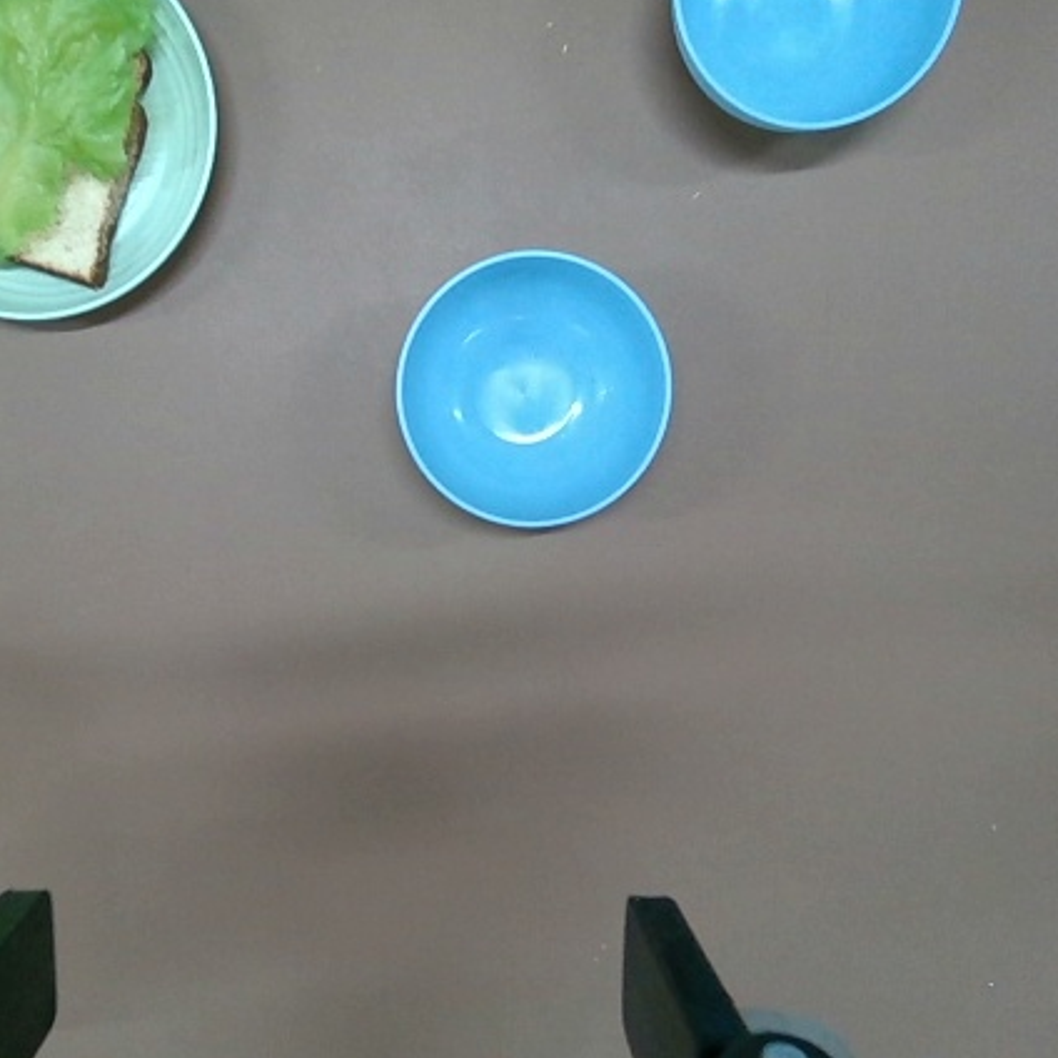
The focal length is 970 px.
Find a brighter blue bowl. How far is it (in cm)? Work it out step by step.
Location: (804, 36)
Edges: (677, 37), (946, 37)
Span in the image = 946 - 677 = 269 px
Real span ≈ 12.4 cm
Distance = focal length · real span / span in the image = 970 · 12.4 / 269 = 44.7 cm
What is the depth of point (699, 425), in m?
0.52
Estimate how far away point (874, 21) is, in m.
0.48
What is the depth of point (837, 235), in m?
0.51
